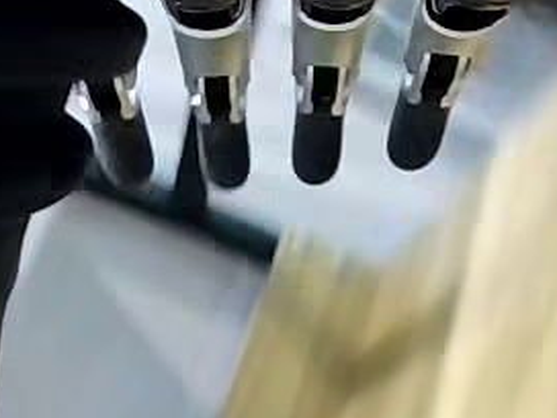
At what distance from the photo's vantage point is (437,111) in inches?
6.44

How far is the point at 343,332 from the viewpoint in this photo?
221 mm

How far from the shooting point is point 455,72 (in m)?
0.155

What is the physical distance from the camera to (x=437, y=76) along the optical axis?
0.507ft

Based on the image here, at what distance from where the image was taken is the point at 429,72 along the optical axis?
15.5 centimetres

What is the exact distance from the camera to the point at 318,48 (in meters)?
0.158
